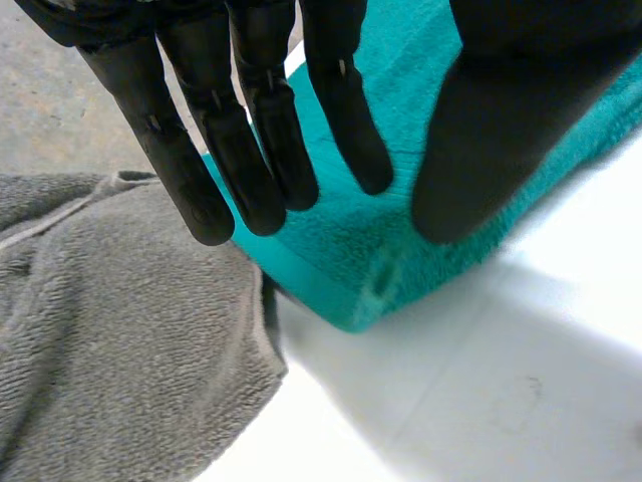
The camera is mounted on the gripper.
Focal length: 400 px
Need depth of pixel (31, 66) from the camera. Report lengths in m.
Approximately 0.475 m.

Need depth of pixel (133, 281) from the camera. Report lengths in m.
Approximately 0.207 m.

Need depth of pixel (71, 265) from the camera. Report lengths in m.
Approximately 0.206 m.

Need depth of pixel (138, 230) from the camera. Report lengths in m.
Approximately 0.223 m.

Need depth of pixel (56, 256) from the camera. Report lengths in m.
Approximately 0.206 m.

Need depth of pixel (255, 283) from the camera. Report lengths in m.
Approximately 0.209 m.

